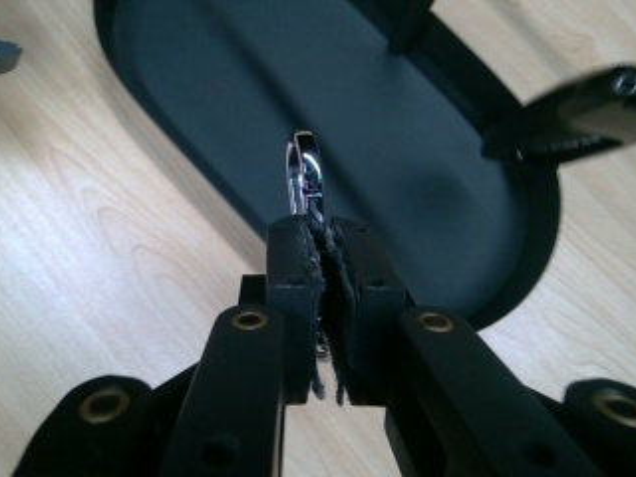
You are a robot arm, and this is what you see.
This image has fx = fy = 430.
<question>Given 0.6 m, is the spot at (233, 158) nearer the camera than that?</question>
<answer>yes</answer>
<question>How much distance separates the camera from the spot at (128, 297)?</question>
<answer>0.232 m</answer>
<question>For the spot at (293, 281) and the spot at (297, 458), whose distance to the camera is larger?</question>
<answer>the spot at (297, 458)</answer>
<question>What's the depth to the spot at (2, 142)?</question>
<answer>0.232 m</answer>
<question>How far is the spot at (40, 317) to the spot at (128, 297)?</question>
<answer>0.049 m</answer>
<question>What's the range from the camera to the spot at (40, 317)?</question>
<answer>0.224 m</answer>
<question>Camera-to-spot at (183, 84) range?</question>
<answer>0.248 m</answer>
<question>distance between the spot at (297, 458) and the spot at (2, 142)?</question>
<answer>0.243 m</answer>
